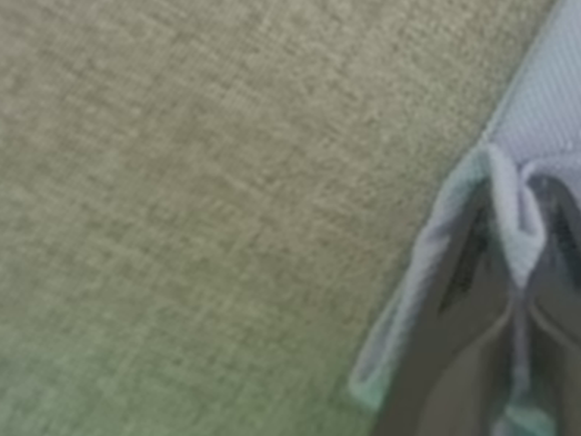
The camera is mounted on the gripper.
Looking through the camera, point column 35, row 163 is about 0.094m away.
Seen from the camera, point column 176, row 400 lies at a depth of 0.095m.
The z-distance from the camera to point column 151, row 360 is 0.095m.
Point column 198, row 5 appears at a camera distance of 0.090m.
